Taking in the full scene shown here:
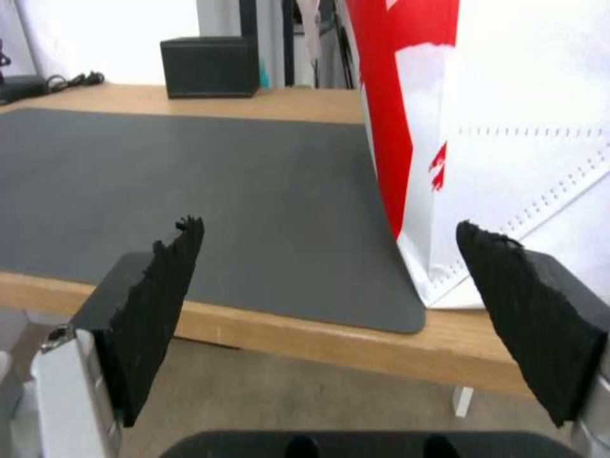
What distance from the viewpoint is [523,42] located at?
18.0 centimetres

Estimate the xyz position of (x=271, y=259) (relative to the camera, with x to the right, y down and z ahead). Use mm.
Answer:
(-33, 22, 287)

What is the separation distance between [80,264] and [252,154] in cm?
24.7

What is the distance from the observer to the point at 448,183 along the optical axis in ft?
0.711

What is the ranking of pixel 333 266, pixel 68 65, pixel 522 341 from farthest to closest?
pixel 68 65 > pixel 333 266 > pixel 522 341

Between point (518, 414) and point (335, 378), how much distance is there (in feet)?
2.027

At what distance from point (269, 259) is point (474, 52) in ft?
0.646

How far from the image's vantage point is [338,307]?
0.805ft

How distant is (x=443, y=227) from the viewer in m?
0.229

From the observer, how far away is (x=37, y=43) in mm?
898

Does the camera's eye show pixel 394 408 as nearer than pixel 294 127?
No

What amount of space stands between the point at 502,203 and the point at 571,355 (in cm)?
16.1

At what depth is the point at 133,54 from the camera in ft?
2.833

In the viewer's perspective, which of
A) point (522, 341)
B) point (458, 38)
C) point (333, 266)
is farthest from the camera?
point (333, 266)

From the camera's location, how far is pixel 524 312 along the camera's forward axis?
0.091 metres

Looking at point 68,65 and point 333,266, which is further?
point 68,65

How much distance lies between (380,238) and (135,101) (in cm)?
65.8

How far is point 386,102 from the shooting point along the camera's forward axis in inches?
9.04

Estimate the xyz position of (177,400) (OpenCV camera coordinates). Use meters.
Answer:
(-0.443, 0.444, 1.057)

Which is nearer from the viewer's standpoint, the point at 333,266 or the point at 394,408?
the point at 333,266

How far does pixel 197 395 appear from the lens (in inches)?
42.01

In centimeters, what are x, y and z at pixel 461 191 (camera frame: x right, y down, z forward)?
(10.9, -1.9, 21.7)

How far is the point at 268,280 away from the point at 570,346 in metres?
0.214
